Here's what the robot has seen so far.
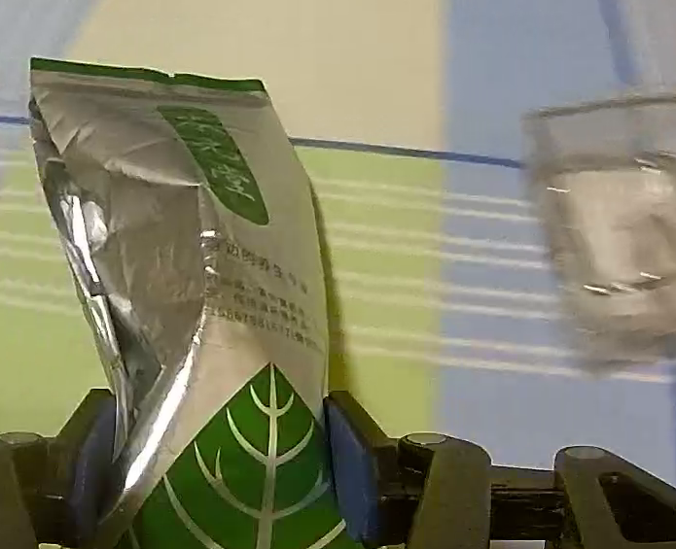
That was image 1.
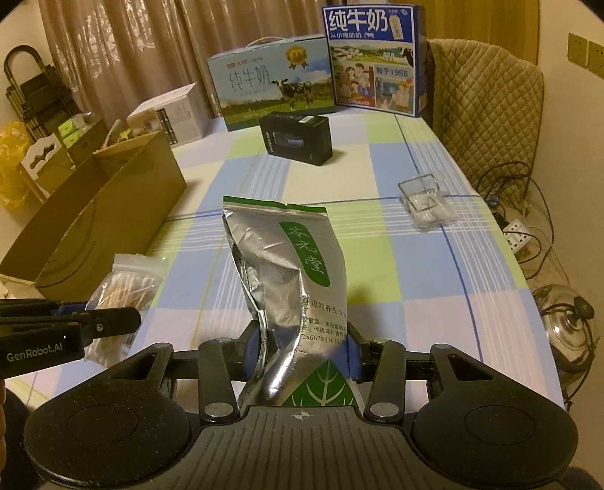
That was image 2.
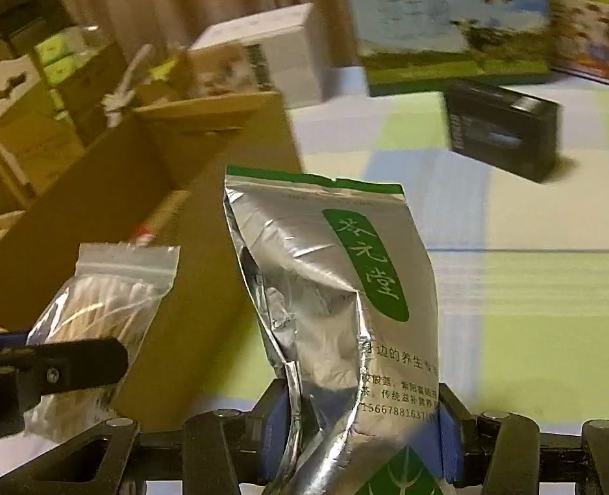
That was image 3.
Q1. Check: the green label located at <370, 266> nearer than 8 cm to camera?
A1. No.

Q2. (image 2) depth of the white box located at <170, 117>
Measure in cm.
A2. 57.4

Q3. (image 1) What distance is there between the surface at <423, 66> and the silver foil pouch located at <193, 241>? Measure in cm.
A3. 16.6

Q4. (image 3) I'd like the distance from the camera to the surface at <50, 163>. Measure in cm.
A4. 123.0

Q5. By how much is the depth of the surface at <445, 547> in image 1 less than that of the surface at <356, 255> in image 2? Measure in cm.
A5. 25.4

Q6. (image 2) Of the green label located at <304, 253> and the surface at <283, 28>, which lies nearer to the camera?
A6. green label located at <304, 253>

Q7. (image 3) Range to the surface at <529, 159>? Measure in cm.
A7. 45.3

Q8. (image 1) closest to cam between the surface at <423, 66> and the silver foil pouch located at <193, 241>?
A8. silver foil pouch located at <193, 241>

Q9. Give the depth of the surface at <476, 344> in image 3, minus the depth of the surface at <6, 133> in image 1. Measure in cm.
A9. 10.8

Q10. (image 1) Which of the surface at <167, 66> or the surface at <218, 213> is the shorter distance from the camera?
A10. surface at <218, 213>

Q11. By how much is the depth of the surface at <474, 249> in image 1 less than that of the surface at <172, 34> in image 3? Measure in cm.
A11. 147.5

